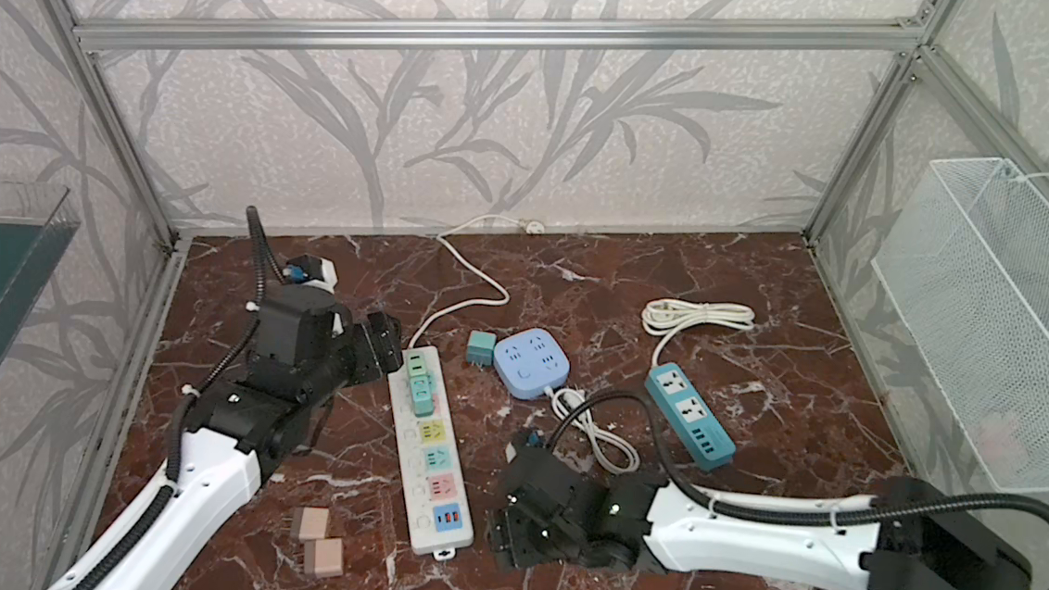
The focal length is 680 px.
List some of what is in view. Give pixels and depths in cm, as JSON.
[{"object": "white wire mesh basket", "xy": [1021, 373], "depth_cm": 80.8}, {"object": "coiled white teal-strip cable", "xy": [660, 315], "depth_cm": 110.1}]
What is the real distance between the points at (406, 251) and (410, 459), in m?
0.423
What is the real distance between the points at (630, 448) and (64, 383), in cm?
82.1
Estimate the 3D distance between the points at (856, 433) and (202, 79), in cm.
111.4
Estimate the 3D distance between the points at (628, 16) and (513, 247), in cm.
42.9
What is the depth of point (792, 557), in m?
0.504
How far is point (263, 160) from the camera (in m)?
1.174
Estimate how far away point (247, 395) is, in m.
0.580
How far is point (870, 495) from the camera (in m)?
0.487
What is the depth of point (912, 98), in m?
1.031
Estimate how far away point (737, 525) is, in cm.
53.3
